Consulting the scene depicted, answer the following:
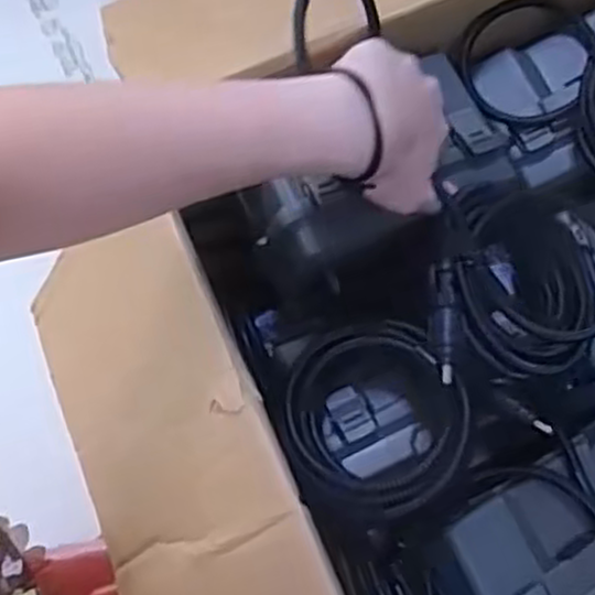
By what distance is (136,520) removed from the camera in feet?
1.876

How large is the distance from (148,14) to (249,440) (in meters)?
0.378

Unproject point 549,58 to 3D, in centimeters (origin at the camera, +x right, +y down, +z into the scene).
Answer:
(18.1, -17.1, 60.2)

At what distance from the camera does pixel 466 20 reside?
57.2cm

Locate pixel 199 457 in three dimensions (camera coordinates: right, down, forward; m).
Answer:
(-0.057, 0.093, 0.503)

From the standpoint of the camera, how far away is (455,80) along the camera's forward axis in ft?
1.828

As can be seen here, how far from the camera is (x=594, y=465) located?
20.98 inches

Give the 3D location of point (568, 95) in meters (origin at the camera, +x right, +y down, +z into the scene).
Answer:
(0.188, -0.141, 0.584)

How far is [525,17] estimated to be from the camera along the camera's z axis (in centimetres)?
59.6

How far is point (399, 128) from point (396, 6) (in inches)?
6.02

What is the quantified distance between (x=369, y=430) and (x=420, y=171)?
0.533 feet

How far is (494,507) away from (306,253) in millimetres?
189

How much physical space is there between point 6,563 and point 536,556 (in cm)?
32.3

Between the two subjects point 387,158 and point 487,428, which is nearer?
point 387,158

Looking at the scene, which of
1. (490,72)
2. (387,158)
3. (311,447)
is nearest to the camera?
(387,158)

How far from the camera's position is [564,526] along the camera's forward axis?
52.6cm

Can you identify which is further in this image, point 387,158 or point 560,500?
point 560,500

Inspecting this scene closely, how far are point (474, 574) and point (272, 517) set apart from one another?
13.5 centimetres

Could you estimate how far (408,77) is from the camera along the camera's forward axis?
0.455 meters

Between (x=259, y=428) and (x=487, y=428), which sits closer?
(x=259, y=428)

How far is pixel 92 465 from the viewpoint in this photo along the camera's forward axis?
2.038 ft

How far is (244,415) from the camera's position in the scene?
46.2 centimetres

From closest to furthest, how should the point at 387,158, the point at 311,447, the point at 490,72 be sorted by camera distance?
the point at 387,158, the point at 311,447, the point at 490,72
